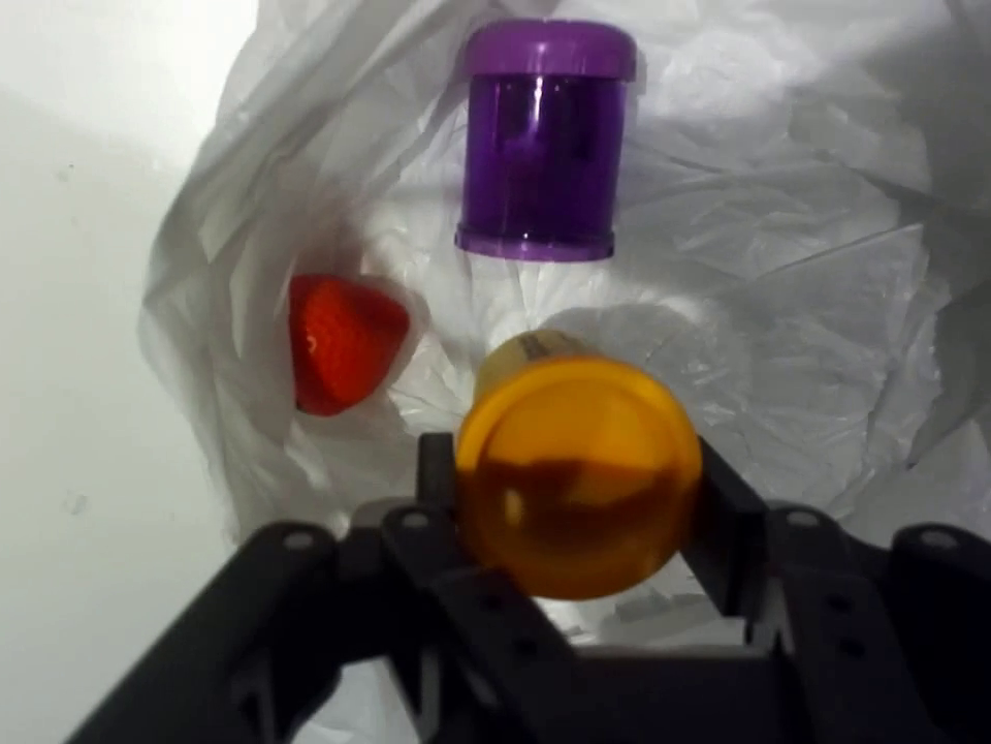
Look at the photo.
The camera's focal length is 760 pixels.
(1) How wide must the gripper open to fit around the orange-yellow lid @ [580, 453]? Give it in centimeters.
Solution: 4.7 centimeters
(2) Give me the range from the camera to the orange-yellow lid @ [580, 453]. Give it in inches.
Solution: 5.9 inches
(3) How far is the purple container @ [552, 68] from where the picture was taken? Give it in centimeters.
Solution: 18.3 centimeters
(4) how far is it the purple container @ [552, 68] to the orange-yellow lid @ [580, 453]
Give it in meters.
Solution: 0.096 meters
